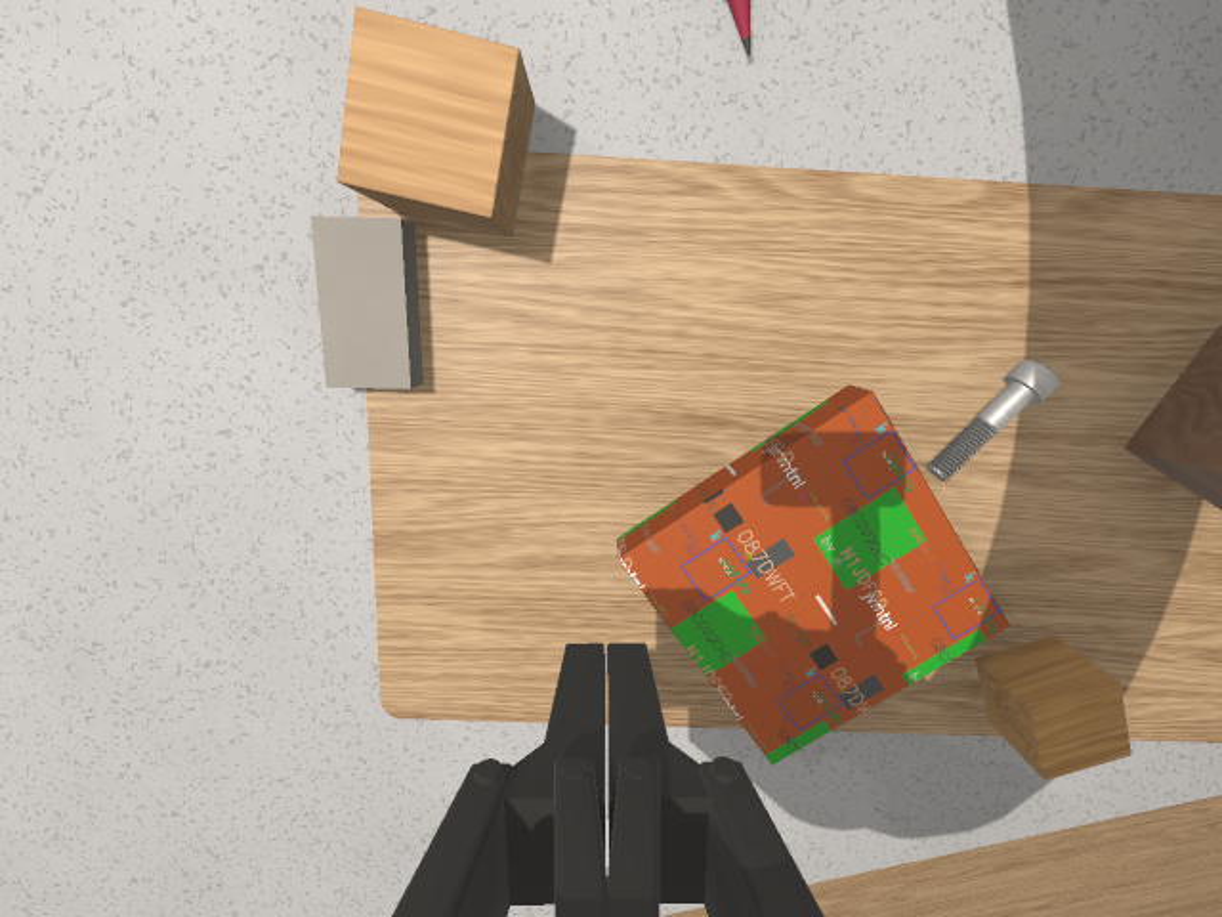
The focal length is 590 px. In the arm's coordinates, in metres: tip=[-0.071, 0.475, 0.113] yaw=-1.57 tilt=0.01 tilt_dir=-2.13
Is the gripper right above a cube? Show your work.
Cube: at (436, 123)
Where the gripper would land: (602, 539)
Error right in the picture ≈ -0.047 m
Error up in the picture ≈ 0.143 m
Picture right, in the arm's axes = (cos(yaw), sin(yaw)) = (cos(-1.57), sin(-1.57)) = (0.001, -1.000)
Picture up, in the arm's axes = (-sin(yaw), cos(yaw)) = (1.000, 0.001)
Move = error right · picture right + error up · picture up = -0.047 · (0.001, -1.000) + 0.143 · (1.000, 0.001) = (0.143, 0.047) m
Target = tip + move = (-0.071, 0.475) + (0.143, 0.047) = (0.072, 0.522) m
Distance to move = √(0.143² + 0.047²) = 0.151 m
Lined up (within 0.02 m)? 0.151 ≥ 0.02, so no
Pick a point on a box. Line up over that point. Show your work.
Box: at (812, 575)
Where the gripper would land: (602, 539)
Error right in the picture ≈ 0.080 m
Error up in the picture ≈ -0.008 m
Picture right, in the arm's axes = (cos(yaw), sin(yaw)) = (cos(-1.57), sin(-1.57)) = (0.001, -1.000)
Picture up, in the arm's axes = (-sin(yaw), cos(yaw)) = (1.000, 0.001)
Move = error right · picture right + error up · picture up = 0.080 · (0.001, -1.000) + (-0.008) · (1.000, 0.001) = (-0.008, -0.080) m
Target = tip + move = (-0.071, 0.475) + (-0.008, -0.080) = (-0.079, 0.395) m
Distance to move = √((-0.008)² + (-0.080)²) = 0.080 m
Lined up to begin with (within 0.02 m)? 0.080 ≥ 0.02, so no
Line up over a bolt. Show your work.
Bolt: at (995, 415)
Where the gripper would land: (602, 539)
Error right in the picture ≈ 0.149 m
Error up in the picture ≈ 0.053 m
Picture right, in the arm's axes = (cos(yaw), sin(yaw)) = (cos(-1.57), sin(-1.57)) = (0.001, -1.000)
Picture up, in the arm's axes = (-sin(yaw), cos(yaw)) = (1.000, 0.001)
Move = error right · picture right + error up · picture up = 0.149 · (0.001, -1.000) + 0.053 · (1.000, 0.001) = (0.053, -0.149) m
Target = tip + move = (-0.071, 0.475) + (0.053, -0.149) = (-0.018, 0.326) m
Distance to move = √(0.053² + (-0.149)²) = 0.158 m
Lined up to begin with (within 0.02 m)? 0.158 ≥ 0.02, so no
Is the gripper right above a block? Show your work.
Block: at (367, 302)
Where the gripper would land: (602, 539)
Error right in the picture ≈ -0.082 m
Error up in the picture ≈ 0.094 m
Picture right, in the arm's axes = (cos(yaw), sin(yaw)) = (cos(-1.57), sin(-1.57)) = (0.001, -1.000)
Picture up, in the arm's axes = (-sin(yaw), cos(yaw)) = (1.000, 0.001)
Move = error right · picture right + error up · picture up = -0.082 · (0.001, -1.000) + 0.094 · (1.000, 0.001) = (0.094, 0.082) m
Target = tip + move = (-0.071, 0.475) + (0.094, 0.082) = (0.023, 0.557) m
Distance to move = √(0.094² + 0.082²) = 0.125 m
Lined up (within 0.02 m)? 0.125 ≥ 0.02, so no
